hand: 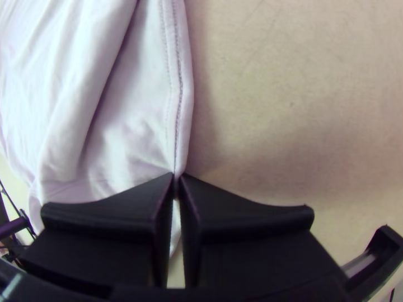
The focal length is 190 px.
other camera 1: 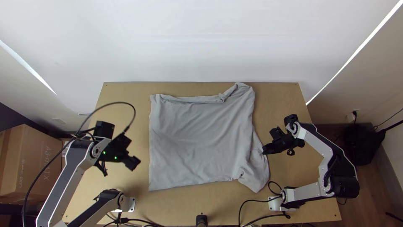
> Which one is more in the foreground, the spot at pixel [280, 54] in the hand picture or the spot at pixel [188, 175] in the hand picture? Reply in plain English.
Of the spot at pixel [188, 175] in the hand picture and the spot at pixel [280, 54] in the hand picture, the one nearer the lens is the spot at pixel [280, 54] in the hand picture.
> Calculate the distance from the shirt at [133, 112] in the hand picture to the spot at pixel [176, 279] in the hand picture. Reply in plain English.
The estimated distance from the spot at pixel [176, 279] in the hand picture to the shirt at [133, 112] in the hand picture is 14.5 centimetres.
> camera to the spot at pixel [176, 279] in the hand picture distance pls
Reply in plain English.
The camera's distance to the spot at pixel [176, 279] in the hand picture comes out to 14.3 centimetres.
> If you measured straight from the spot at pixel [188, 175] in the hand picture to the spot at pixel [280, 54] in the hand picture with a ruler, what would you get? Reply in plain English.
The real-world distance between the spot at pixel [188, 175] in the hand picture and the spot at pixel [280, 54] in the hand picture is approximately 8.1 centimetres.
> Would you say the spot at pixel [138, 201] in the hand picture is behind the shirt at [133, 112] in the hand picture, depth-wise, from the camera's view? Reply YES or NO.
NO
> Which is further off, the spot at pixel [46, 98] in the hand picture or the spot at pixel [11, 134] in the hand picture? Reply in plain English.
Of the spot at pixel [46, 98] in the hand picture and the spot at pixel [11, 134] in the hand picture, the one farther from the camera is the spot at pixel [11, 134] in the hand picture.
